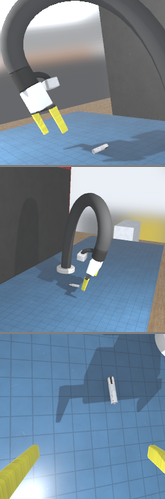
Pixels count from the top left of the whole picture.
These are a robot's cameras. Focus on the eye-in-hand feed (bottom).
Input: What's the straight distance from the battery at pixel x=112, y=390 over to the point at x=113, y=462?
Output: 11.6 centimeters.
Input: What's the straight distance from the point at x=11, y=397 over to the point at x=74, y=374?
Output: 9.8 centimeters.
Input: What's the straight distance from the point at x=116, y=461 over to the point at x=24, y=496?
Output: 13.5 centimeters.
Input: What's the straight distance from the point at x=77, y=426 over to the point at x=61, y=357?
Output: 11.4 centimeters.
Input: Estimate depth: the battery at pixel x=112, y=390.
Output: 16.2 centimeters.
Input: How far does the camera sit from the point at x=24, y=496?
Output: 13.2 centimeters.
